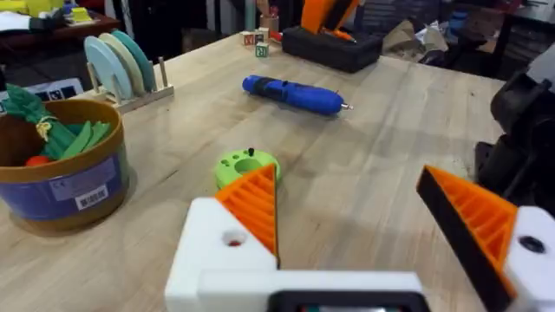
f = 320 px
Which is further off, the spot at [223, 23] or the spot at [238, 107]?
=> The spot at [223, 23]
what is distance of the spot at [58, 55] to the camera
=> 136.2 centimetres
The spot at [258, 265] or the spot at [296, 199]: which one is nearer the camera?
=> The spot at [258, 265]
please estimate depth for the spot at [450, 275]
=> 33.2 centimetres
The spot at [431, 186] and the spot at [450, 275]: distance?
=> 20.9 centimetres
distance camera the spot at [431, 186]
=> 18.0 centimetres
